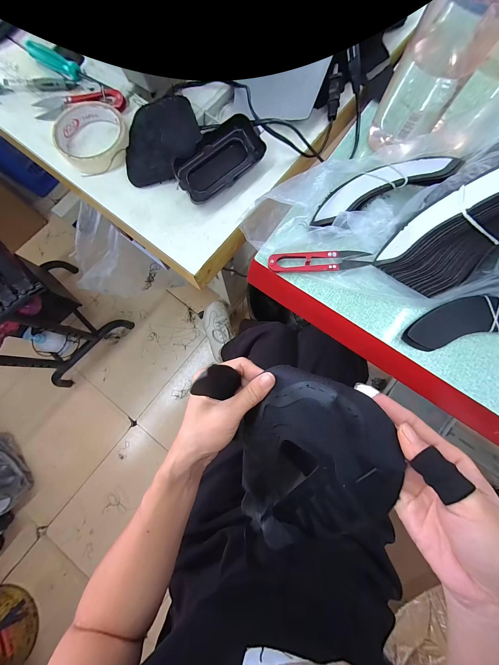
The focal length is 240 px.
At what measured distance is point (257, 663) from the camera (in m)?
0.202

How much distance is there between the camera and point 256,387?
0.248 m

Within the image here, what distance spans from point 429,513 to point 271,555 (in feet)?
0.801

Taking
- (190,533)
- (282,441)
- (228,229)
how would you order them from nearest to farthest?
(282,441) < (228,229) < (190,533)

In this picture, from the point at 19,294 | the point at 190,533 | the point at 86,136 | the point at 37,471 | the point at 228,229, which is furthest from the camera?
the point at 37,471

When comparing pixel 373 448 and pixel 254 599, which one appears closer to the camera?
pixel 373 448

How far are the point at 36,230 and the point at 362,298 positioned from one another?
59.41 inches

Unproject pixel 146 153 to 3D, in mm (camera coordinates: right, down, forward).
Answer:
(-126, -220, 299)

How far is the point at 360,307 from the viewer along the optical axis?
281 millimetres

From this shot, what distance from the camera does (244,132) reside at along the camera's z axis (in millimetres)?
292

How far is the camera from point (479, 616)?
6.72 inches

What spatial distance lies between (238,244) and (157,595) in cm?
42.1

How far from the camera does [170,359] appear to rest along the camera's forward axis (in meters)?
1.045

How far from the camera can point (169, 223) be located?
291 millimetres

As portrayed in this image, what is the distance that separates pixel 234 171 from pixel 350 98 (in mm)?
185

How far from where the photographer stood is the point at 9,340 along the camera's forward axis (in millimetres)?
696

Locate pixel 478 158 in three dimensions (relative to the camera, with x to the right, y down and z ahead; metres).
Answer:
(0.247, -0.187, 0.263)

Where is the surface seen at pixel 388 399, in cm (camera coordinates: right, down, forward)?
(13.2, 6.4, 23.2)

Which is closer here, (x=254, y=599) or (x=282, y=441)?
(x=282, y=441)

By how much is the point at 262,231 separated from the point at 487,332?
28.0cm

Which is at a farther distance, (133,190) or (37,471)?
(37,471)

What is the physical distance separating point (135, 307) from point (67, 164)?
0.819 metres

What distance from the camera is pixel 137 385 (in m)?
1.028
